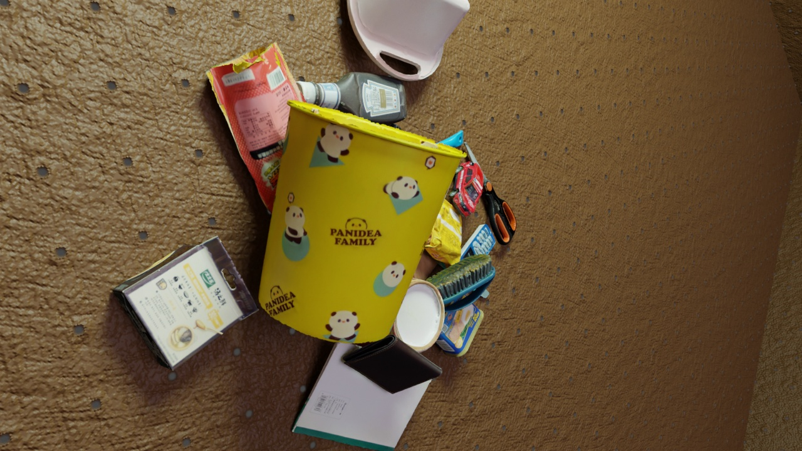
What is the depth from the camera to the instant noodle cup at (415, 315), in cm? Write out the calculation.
Opposite edges: (434, 285), (409, 347)
Real size across the line of sight ≈ 10.3 cm
Size in the image = √((434 - 409)² + (347 - 285)²) = 67 px
Focal length ≈ 570 px
Depth = focal length × real size / size in the image = 570 × 10.3 / 67 = 87.6 cm
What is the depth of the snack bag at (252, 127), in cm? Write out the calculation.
Opposite edges: (211, 68), (271, 210)
Real size across the line of sight ≈ 20.9 cm
Size in the image = √((271 - 211)² + (210 - 68)²) = 154 px
Depth = focal length × real size / size in the image = 570 × 20.9 / 154 = 77.4 cm
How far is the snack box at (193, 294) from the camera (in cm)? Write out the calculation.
Opposite edges: (138, 330), (236, 267)
Real size across the line of sight ≈ 14.2 cm
Size in the image = √((236 - 138)² + (330 - 267)²) = 117 px
Depth = focal length × real size / size in the image = 570 × 14.2 / 117 = 69.2 cm
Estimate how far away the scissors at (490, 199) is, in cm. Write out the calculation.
Opposite edges: (465, 142), (507, 244)
Real size across the line of sight ≈ 21.9 cm
Size in the image = √((507 - 465)² + (244 - 142)²) = 110 px
Depth = focal length × real size / size in the image = 570 × 21.9 / 110 = 113.5 cm
